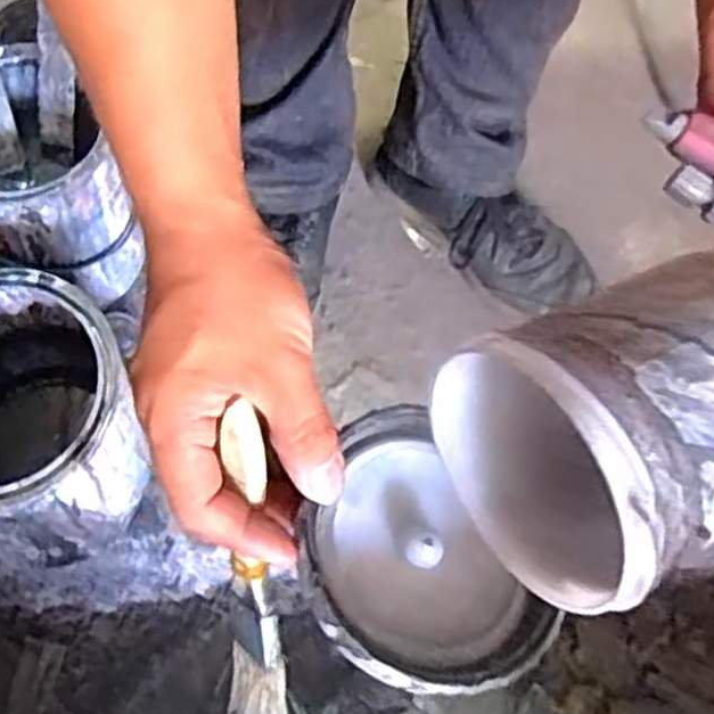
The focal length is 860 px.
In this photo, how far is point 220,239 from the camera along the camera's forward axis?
0.316 m

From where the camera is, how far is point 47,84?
2.223ft

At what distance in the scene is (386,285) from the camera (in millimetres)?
848

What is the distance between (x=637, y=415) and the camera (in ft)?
0.939

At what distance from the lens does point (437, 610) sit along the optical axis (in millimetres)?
363

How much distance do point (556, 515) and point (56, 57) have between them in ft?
1.791

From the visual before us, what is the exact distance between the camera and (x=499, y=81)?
71.4 centimetres

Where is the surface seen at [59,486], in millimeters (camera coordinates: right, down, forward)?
(-189, 81, 546)

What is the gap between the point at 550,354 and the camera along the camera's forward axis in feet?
0.986

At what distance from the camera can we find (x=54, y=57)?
668mm

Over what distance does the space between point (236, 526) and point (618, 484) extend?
0.432 feet

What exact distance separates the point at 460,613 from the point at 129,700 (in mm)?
651

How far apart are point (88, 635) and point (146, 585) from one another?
0.463ft

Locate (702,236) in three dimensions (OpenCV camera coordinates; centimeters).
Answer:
(32.4, -12.4, 89.5)

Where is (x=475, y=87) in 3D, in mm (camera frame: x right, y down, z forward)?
(97, -225, 715)

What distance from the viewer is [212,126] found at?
0.314 metres
